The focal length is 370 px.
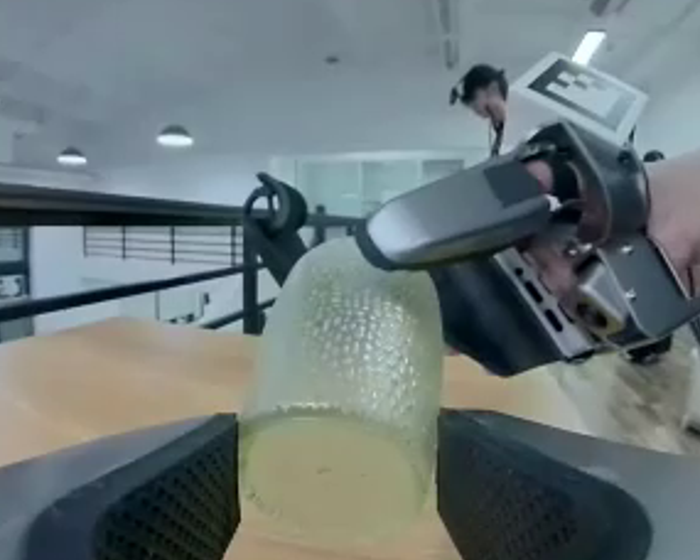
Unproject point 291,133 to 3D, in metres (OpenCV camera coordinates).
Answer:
(-0.875, -2.180, 5.203)

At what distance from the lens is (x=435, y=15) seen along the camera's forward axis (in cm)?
358.4

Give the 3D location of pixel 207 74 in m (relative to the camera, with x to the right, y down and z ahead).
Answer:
(-2.028, -2.900, 4.559)

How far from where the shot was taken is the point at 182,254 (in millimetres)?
5411

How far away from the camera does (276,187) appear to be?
0.916m

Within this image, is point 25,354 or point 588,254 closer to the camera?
point 588,254

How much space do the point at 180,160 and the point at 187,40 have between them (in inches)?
80.81

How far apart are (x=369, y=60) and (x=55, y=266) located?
20.432ft

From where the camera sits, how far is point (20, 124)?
4.228m

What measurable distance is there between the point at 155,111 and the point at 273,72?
6.719 ft

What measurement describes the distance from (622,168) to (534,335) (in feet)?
0.322

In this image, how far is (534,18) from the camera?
351.0cm

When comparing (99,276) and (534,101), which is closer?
(534,101)

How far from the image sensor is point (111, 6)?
109.20 inches

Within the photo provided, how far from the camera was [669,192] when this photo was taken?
0.473 feet

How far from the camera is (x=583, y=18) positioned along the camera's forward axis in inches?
131.40

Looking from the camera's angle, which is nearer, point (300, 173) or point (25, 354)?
point (25, 354)
